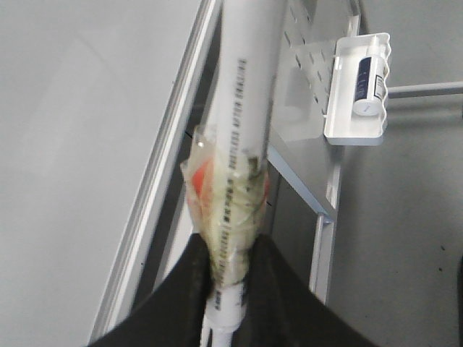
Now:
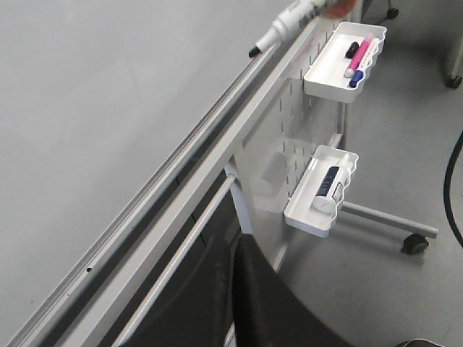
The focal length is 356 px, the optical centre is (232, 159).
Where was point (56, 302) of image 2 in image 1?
out of view
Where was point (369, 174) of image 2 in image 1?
[402, 47]
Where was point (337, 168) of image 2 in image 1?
[369, 58]
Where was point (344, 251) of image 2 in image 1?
[401, 141]
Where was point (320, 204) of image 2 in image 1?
[362, 109]
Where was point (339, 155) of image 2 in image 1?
[366, 41]
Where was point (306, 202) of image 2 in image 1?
[345, 112]
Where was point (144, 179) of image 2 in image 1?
[123, 196]
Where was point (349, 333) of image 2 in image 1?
[432, 222]
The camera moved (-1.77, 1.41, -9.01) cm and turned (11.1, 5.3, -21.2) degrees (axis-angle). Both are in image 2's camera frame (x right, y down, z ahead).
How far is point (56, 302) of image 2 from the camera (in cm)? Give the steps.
Same point in image 1: out of view, so can't triangulate
Estimated depth ≈ 22.3 cm
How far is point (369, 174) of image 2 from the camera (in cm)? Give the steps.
Same point in image 1: (402, 47)
Lens distortion: small
With the camera's turn undone = (402, 47) rotated by (-11.1, -5.3, 21.2) degrees = (375, 179)
Disparity in x = 375 - 369 = 6 px, too small to triangulate
Estimated depth ≈ 127.3 cm
